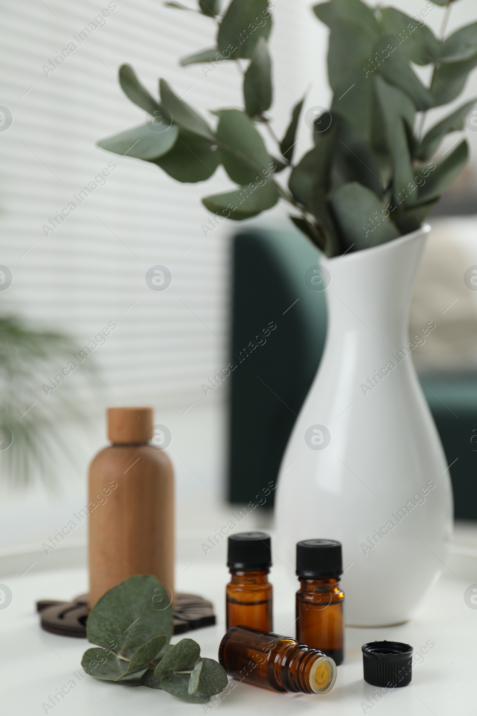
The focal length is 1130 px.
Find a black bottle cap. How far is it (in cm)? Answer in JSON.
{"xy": [388, 664], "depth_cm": 55.0}
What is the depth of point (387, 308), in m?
0.65
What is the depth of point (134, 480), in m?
0.63
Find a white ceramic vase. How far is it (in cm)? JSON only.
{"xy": [370, 442], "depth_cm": 63.4}
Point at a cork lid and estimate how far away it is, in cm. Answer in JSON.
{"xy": [129, 424], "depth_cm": 64.5}
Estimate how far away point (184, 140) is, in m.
0.66
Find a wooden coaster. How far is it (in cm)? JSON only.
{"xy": [79, 612], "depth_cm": 64.7}
